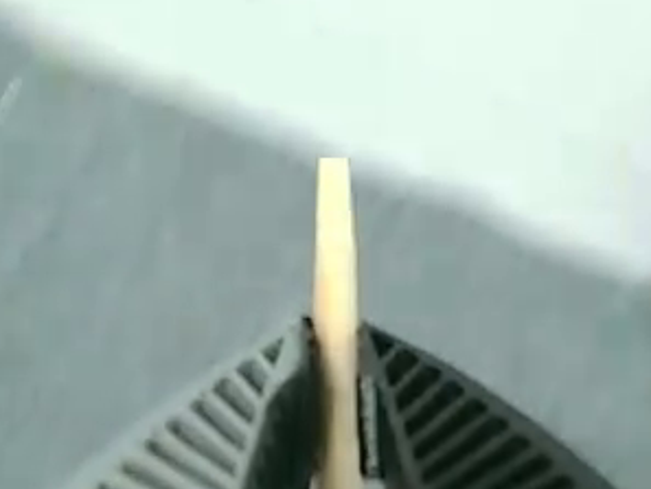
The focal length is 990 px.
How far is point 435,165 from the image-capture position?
1.727ft

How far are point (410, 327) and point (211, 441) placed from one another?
362mm

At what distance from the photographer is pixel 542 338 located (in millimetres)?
465

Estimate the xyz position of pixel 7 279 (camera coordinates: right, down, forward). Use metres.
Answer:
(-0.138, 0.015, 0.451)

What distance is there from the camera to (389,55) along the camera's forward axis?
1.600ft

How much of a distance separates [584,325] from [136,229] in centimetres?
21.8

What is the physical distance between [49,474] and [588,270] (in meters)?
0.267

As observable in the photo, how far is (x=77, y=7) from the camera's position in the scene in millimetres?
547

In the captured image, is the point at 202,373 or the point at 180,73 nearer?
the point at 202,373

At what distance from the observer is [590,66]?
1.468ft

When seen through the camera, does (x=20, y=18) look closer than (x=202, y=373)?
No

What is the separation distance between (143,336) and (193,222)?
68mm

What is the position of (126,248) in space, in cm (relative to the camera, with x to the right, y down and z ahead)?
(-9.2, 0.2, 47.0)

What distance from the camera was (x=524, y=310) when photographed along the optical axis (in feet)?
1.554

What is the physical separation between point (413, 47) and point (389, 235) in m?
0.094

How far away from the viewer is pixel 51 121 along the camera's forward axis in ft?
1.681

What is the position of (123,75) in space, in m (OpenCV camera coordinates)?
(-0.108, -0.091, 0.539)

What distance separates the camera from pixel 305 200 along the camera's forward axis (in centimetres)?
50.3

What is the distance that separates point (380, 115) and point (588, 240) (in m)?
0.129

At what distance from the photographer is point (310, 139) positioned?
1.741 feet
